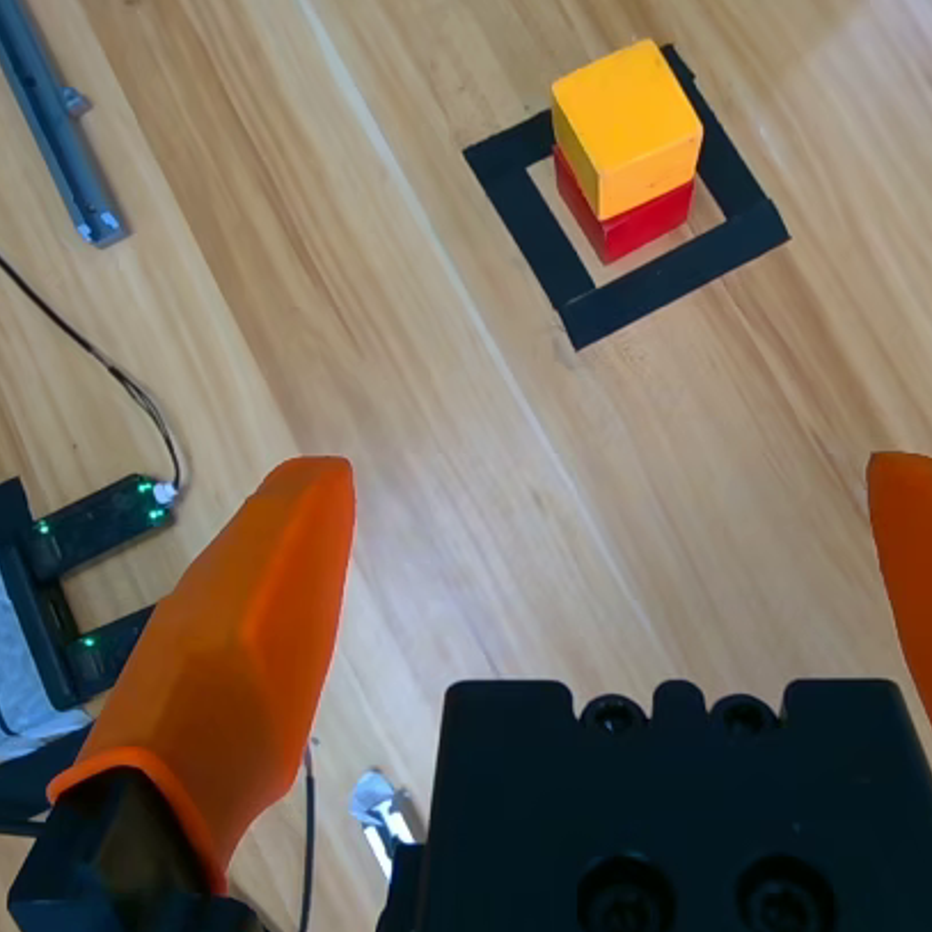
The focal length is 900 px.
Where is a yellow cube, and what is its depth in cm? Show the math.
Location: (626, 120)
Edges: (594, 62), (659, 194)
Span in pixels = sqrt((659 - 594)**2 + (194 - 62)**2) = 147 px
Physical span ~ 5.1 cm
Distance from the camera = focal length * physical span / span in pixels = 900 * 5.1 / 147 = 31.2 cm
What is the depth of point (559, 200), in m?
0.381
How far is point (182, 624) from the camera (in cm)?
10.0
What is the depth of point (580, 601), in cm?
35.6
